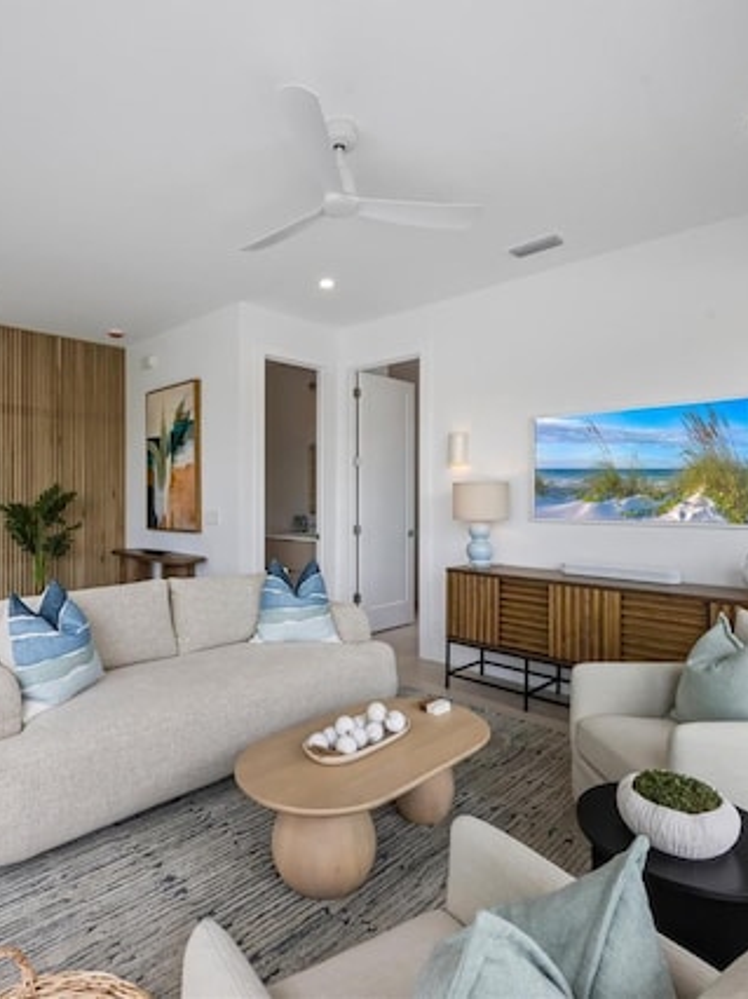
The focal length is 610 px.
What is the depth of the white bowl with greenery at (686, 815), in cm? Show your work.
Opposite edges: (615, 797), (740, 834)
Physical size ≈ 33.1 cm
Size in the image = √((740 − 615)² + (834 − 797)²) = 130 px
Depth = focal length × physical size ÷ size in the image = 610 × 33.1 ÷ 130 = 155.3 cm
